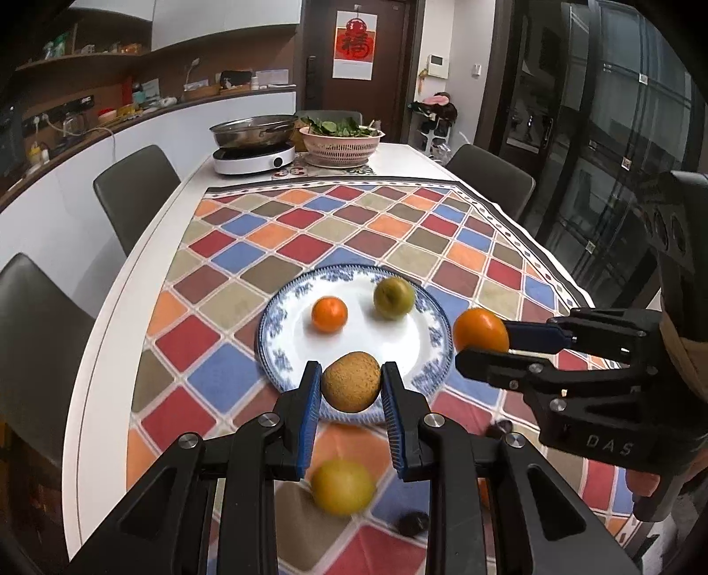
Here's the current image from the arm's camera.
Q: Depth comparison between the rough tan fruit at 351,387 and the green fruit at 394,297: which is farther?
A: It would be the green fruit.
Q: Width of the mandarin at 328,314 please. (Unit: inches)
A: About 1.5 in, judging by the image.
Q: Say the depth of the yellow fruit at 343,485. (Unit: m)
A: 0.156 m, roughly.
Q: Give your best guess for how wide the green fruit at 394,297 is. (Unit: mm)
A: My estimate is 49 mm.
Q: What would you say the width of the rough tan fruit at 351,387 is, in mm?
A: 24 mm
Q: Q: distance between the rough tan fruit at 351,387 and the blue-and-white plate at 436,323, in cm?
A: They're about 22.9 cm apart.
